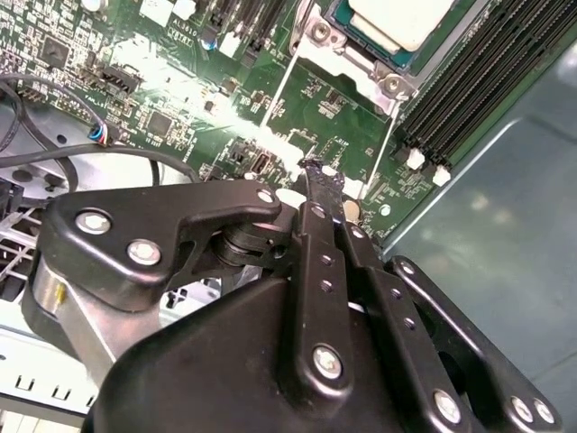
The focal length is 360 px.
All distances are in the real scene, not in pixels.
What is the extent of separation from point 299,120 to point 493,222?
114mm

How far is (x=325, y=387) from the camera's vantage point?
0.189 feet

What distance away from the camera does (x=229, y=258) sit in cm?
10.9

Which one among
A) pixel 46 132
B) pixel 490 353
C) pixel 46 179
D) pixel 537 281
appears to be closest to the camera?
pixel 490 353

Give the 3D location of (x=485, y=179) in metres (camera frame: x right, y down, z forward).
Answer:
(0.110, -0.020, 0.197)

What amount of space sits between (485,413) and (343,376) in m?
0.047

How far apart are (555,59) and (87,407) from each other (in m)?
0.322

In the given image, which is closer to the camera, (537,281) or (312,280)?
(312,280)

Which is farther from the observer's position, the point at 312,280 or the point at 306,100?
the point at 306,100

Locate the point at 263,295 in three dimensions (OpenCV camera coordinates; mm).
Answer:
(-5, 18, 81)

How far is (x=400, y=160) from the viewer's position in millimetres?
196

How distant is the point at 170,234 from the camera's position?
7.9cm

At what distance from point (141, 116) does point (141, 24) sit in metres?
0.047

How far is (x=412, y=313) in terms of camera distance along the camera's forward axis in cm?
9.0

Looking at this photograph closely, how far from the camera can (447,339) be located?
0.339 feet

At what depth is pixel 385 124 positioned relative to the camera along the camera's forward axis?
203 millimetres

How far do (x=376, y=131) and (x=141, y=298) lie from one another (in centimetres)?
17.1

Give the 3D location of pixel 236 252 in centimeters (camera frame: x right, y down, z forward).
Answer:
(-1.5, 1.1, 10.9)

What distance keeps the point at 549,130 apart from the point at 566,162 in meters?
0.024

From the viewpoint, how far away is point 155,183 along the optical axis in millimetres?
222

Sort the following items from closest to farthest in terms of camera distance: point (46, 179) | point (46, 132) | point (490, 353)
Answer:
point (490, 353), point (46, 132), point (46, 179)

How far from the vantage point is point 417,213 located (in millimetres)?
231
